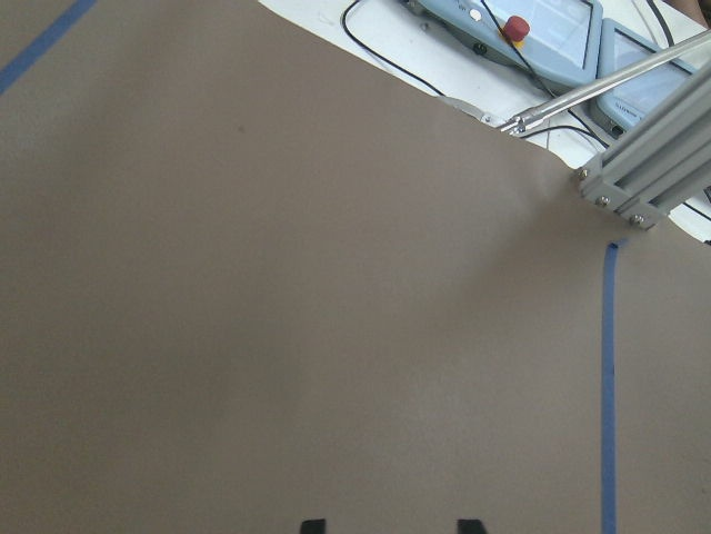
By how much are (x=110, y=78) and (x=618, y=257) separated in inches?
14.51

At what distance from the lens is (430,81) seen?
22.86 inches

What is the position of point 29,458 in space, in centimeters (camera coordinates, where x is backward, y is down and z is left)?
(-20.6, 7.6, 13.1)

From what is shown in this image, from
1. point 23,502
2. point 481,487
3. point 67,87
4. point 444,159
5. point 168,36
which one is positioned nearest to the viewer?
point 23,502

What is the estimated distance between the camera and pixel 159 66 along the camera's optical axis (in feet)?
1.05

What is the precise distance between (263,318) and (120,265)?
0.07m

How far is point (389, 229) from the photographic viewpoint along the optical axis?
326mm

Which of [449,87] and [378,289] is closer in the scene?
[378,289]

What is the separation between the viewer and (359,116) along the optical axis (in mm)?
363

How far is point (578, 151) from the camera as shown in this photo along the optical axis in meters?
0.62

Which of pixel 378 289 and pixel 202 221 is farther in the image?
pixel 378 289

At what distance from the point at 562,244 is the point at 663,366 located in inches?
4.23

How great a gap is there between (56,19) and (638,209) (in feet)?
1.38

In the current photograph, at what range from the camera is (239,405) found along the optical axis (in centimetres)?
24.4

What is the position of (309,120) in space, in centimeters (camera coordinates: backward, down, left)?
(-34.5, -9.9, 3.1)

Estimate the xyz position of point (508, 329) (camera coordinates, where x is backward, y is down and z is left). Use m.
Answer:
(-0.323, 0.037, -0.095)

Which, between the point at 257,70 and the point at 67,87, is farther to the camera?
the point at 257,70

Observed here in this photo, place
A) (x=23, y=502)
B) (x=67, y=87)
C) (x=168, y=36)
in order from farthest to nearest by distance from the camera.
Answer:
(x=168, y=36) > (x=67, y=87) > (x=23, y=502)

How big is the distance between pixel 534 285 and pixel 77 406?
0.28 m

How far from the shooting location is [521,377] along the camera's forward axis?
30.9 cm

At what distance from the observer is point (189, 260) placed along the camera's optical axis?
0.883ft

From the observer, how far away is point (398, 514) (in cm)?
24.7

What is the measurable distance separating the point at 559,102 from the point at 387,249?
384mm
